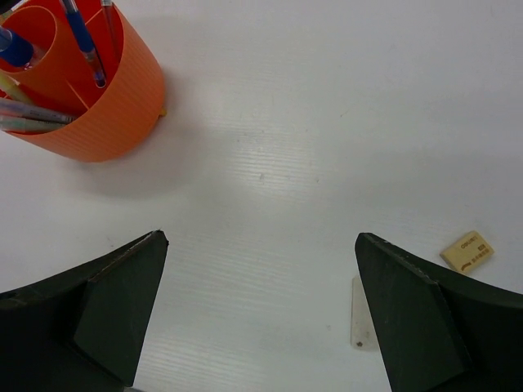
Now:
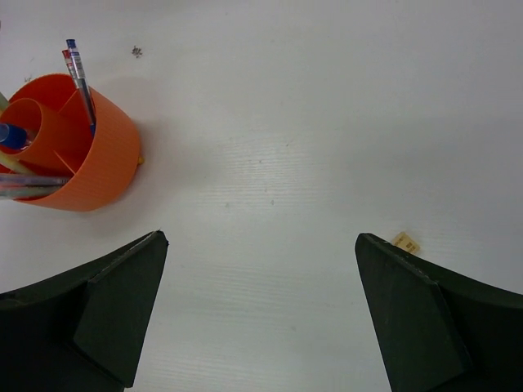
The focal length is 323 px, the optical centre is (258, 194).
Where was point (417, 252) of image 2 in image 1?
[488, 257]
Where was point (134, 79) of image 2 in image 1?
[164, 19]
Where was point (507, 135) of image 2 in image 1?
out of view
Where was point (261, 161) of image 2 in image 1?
[308, 130]
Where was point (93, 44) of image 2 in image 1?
out of view
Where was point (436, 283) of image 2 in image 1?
on the gripper
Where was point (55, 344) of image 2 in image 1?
on the gripper
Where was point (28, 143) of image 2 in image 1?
[33, 62]
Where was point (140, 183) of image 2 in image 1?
[159, 139]
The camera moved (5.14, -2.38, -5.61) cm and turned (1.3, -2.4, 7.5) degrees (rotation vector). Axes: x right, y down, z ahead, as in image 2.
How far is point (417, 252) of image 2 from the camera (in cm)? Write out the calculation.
In image 1: (488, 257)
Lens distortion: small
Corrected for the turn = (488, 257) rotated by (-1.3, 2.4, -7.5) degrees = (517, 234)
Shift in x = 517 - 417 = 100 px
Pixels from centre = 517 - 258 = 259 px
Depth = (focal length * move right - pixels from centre * move ahead) / shift = (323 * 5.14 - 259 * (-5.61)) / 100 = (1660.22 - (-1452.99)) / 100 = 3113.21 / 100 = 31.1 cm
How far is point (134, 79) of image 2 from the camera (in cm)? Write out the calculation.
In image 1: (164, 19)
Lens distortion: small
Corrected for the turn = (164, 19) rotated by (-1.3, 2.4, -7.5) degrees = (159, 43)
Shift in y = 43 - 79 = -36 px
Pixels from centre = 43 - 194 = -151 px
Depth = (focal length * move down - pixels from centre * move ahead) / shift = (323 * (-2.38) - (-151) * (-5.61)) / (-36) = (-768.74 - 847.11) / (-36) = -1615.85 / (-36) = 44.9 cm
